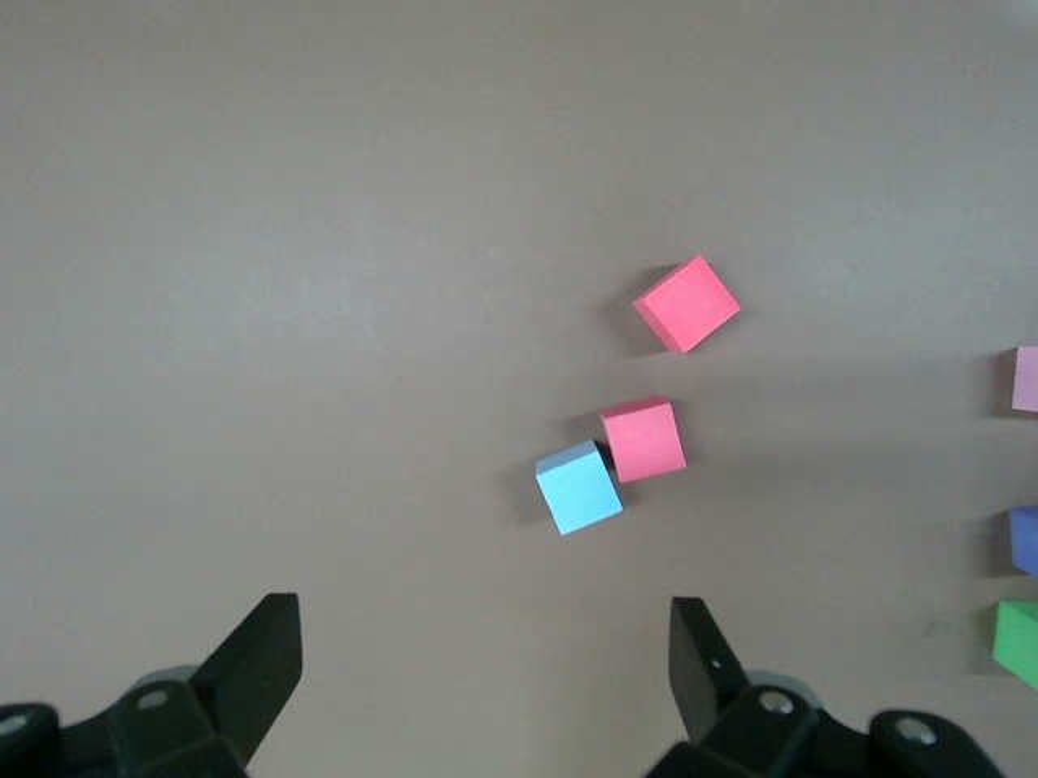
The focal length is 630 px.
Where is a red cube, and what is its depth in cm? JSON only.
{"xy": [644, 440], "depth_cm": 55.3}
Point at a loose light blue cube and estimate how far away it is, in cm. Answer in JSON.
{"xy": [579, 488], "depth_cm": 55.7}
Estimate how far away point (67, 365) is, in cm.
61.5
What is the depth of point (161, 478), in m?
0.62
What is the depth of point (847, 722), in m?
0.64
